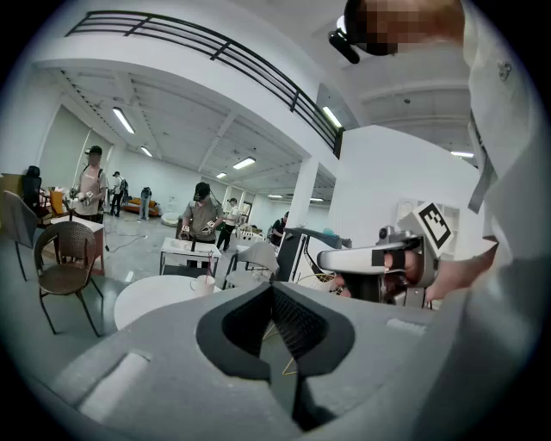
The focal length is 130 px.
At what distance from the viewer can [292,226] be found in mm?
2188

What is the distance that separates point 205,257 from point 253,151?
2.777 m

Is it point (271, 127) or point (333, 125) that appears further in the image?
point (333, 125)

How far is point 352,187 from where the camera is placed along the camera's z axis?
97.50 inches

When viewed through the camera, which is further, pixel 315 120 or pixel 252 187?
pixel 252 187

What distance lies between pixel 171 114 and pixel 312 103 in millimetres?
2943

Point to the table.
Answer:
(145, 301)

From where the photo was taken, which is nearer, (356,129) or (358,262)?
(358,262)

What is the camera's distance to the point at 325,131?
2622mm

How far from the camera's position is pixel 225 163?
4354mm

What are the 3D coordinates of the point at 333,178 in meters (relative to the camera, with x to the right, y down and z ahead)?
(1.445, -0.951, 2.862)

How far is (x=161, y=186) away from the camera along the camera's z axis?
4.469 m

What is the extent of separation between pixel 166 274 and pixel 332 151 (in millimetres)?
3976

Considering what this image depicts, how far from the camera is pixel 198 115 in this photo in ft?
6.214

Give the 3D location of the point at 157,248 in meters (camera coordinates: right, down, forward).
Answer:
(-2.698, 0.707, 2.411)

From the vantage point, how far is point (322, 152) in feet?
7.658

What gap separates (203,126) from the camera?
2230 mm

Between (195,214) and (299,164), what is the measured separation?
8.740 ft
